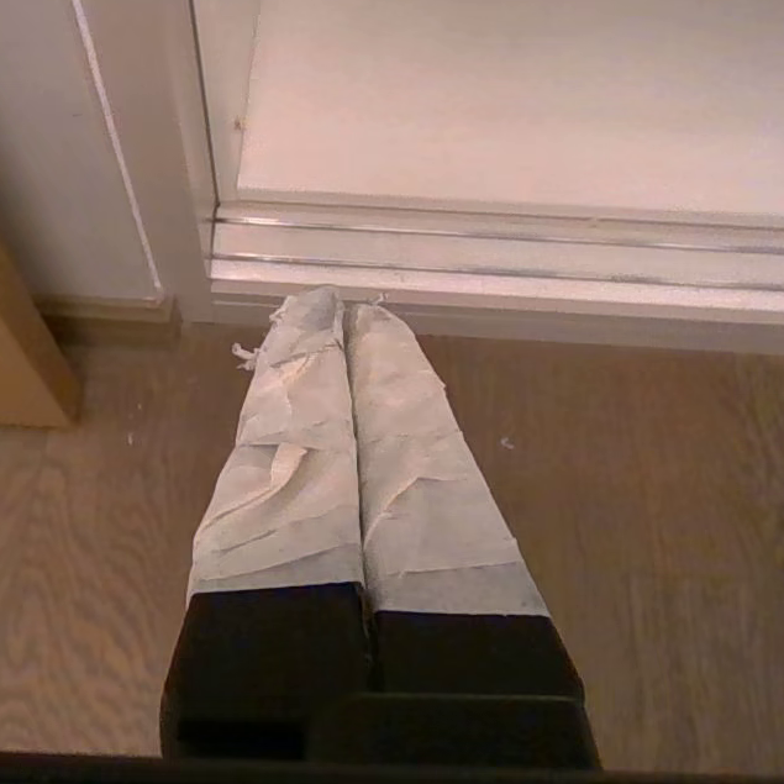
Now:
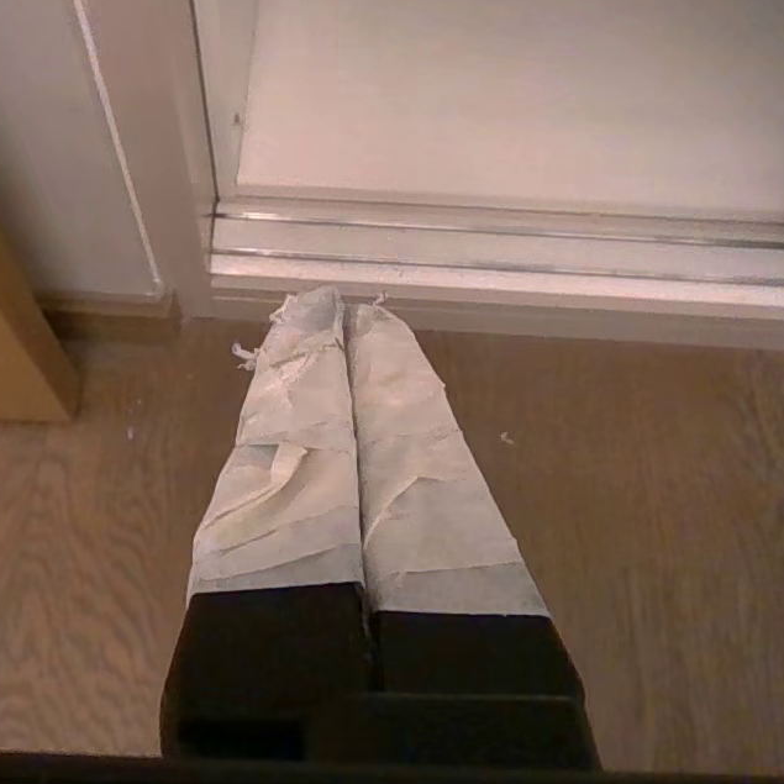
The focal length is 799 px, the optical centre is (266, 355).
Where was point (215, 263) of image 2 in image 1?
[215, 268]
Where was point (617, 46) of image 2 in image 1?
[617, 51]
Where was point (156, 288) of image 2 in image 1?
[156, 293]
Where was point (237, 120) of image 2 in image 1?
[238, 124]
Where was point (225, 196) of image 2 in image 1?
[225, 201]
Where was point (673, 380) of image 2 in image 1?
[673, 385]
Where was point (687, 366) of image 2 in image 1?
[687, 370]
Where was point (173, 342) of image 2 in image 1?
[173, 347]
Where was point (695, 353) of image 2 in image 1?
[695, 358]
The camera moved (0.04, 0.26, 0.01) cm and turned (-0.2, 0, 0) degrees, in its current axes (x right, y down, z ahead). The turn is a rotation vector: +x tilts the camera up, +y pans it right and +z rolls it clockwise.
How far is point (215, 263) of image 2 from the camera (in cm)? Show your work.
Same point in image 1: (215, 268)
Lens distortion: small
Without the rotation = (215, 268) rotated by (0.2, 0, 0) degrees = (215, 265)
Disparity in y = 265 - 263 = 2 px, too small to triangulate
Depth by eye: about 76.7 cm
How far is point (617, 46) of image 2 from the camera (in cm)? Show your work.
Same point in image 1: (617, 51)
Lens distortion: small
Without the rotation = (617, 51) rotated by (0.2, 0, 0) degrees = (617, 48)
Disparity in y = 48 - 46 = 2 px, too small to triangulate
Depth by eye: about 87.0 cm
